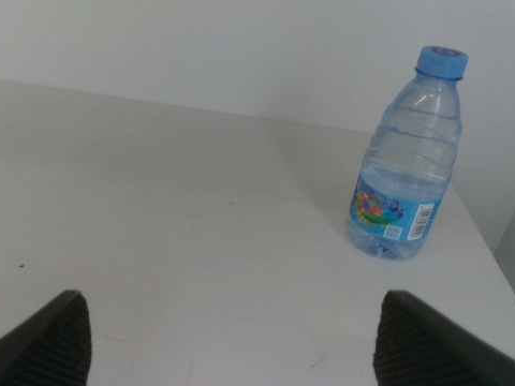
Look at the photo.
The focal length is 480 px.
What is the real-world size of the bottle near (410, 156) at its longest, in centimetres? 16.6cm.
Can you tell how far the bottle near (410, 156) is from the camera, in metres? 0.358m.
